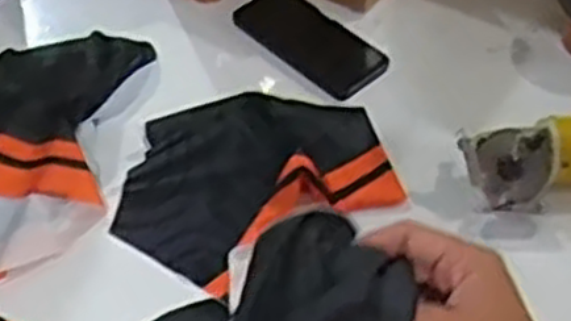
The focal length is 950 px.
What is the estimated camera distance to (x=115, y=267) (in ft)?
2.64

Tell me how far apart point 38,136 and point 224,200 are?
0.605 ft

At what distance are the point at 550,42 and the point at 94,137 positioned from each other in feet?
1.65

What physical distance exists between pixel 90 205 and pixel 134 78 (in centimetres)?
15.8

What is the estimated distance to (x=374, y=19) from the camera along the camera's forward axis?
39.71 inches

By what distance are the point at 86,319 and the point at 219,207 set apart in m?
0.15

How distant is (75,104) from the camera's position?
0.90m

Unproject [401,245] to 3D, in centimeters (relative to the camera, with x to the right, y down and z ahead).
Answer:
(6.2, 4.5, 51.1)

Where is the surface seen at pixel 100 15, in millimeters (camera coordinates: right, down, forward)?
(-197, -155, 1007)

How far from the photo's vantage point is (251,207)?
2.784 ft

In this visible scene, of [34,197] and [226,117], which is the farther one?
[226,117]

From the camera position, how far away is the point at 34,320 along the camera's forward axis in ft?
2.52

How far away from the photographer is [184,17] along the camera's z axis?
101.0cm

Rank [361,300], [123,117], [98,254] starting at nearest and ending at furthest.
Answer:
[361,300] < [98,254] < [123,117]

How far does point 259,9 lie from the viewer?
1020mm

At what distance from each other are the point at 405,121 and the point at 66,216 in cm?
32.6

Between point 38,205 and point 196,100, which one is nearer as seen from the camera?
point 38,205

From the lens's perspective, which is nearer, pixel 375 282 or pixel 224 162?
pixel 375 282

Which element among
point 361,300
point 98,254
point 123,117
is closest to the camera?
point 361,300

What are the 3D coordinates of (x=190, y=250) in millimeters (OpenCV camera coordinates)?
(-82, 77, 816)

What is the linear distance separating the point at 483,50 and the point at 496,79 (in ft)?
0.11

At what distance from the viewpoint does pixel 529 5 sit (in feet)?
3.43

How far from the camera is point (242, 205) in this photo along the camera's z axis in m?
0.85
